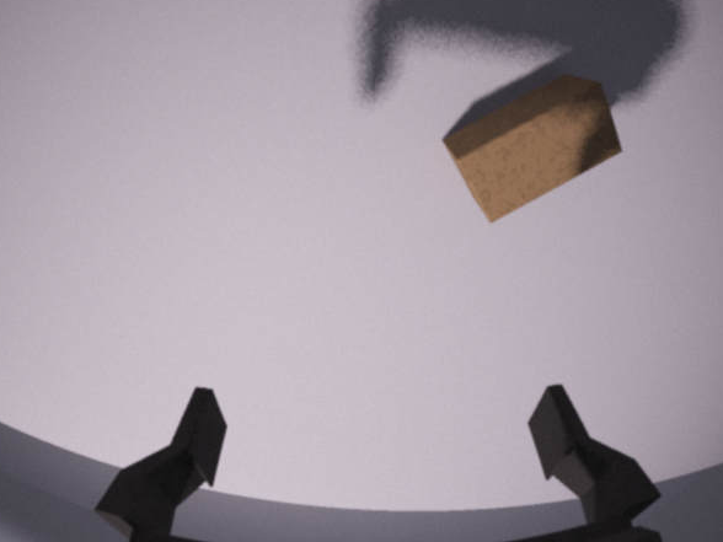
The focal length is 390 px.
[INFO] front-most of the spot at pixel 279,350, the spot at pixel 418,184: the spot at pixel 418,184
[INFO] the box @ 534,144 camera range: 0.16 meters
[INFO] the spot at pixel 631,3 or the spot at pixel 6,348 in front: the spot at pixel 631,3
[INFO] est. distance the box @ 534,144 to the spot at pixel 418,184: 0.07 meters
